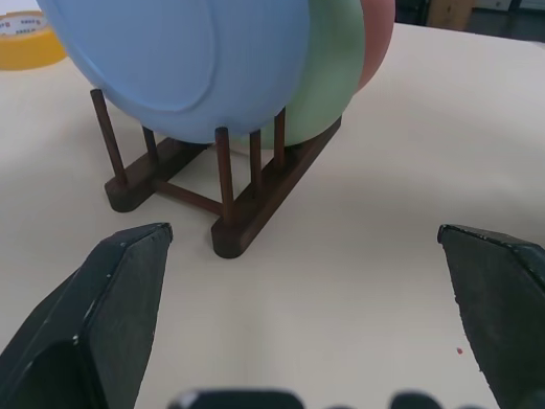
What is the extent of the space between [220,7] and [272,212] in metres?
0.155

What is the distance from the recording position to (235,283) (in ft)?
0.854

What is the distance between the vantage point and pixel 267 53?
197 mm

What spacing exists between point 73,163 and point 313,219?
0.688ft

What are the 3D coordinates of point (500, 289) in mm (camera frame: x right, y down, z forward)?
(44, 16, 79)

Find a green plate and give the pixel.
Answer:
[320,65]

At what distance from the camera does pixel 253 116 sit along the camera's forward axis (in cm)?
23.0

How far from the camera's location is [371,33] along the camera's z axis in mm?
297

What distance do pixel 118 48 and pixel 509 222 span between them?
290 millimetres

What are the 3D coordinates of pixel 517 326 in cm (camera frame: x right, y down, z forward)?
(4.4, 2.2, 7.3)

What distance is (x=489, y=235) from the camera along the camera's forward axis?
0.085 m

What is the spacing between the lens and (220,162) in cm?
23.8

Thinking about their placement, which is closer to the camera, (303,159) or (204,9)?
(204,9)

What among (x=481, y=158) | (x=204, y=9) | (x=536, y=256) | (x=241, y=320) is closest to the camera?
(x=536, y=256)

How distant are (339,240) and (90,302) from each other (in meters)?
0.238

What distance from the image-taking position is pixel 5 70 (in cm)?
49.0

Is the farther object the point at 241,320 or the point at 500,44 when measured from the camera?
the point at 500,44

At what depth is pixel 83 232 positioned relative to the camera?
0.291 m
